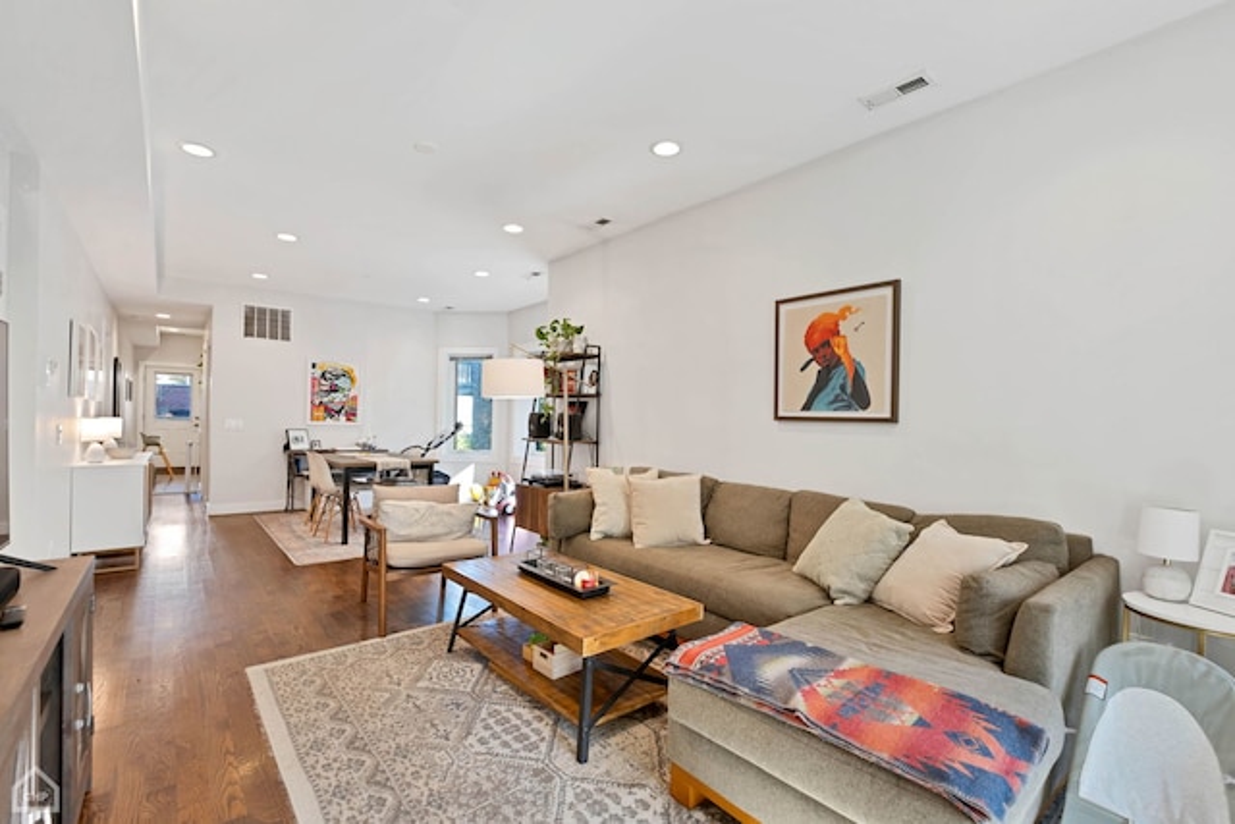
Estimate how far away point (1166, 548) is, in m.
2.07
